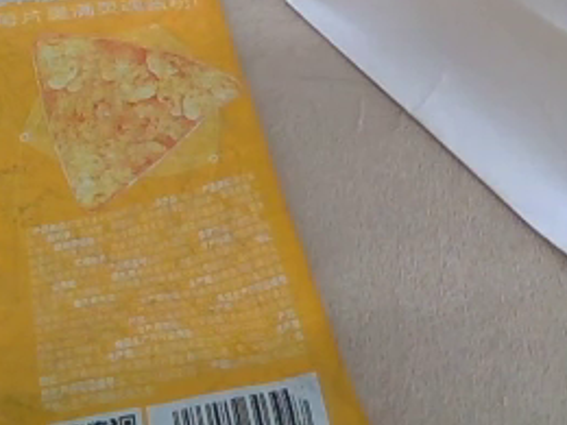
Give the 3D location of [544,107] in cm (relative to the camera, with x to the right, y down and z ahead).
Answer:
(4.9, -2.0, 15.6)

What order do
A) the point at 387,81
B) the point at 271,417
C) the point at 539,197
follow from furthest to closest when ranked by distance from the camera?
1. the point at 387,81
2. the point at 539,197
3. the point at 271,417

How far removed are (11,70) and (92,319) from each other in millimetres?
66

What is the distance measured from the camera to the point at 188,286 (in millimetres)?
166

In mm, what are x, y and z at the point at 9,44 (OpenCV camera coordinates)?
(-63, -39, 197)

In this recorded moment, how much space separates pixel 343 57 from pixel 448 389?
0.090m

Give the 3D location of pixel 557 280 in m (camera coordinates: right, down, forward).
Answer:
(0.057, 0.014, 0.175)

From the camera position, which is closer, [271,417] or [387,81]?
[271,417]

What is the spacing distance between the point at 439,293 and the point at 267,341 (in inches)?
1.53

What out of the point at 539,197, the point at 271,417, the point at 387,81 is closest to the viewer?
the point at 271,417

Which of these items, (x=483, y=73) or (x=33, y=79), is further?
(x=33, y=79)

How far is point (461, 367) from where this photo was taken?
0.545 ft

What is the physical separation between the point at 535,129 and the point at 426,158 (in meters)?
0.036

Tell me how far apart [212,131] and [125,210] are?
0.086 ft

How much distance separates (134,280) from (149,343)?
1.4 cm

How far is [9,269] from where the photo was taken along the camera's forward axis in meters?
0.167

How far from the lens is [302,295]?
0.167m

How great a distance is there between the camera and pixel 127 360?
15.7 centimetres

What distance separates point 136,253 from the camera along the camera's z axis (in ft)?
0.559

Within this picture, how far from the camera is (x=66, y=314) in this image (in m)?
0.162

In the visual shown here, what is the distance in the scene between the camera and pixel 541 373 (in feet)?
0.538

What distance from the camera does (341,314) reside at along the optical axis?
0.175 metres

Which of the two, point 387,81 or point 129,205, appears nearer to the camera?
point 129,205
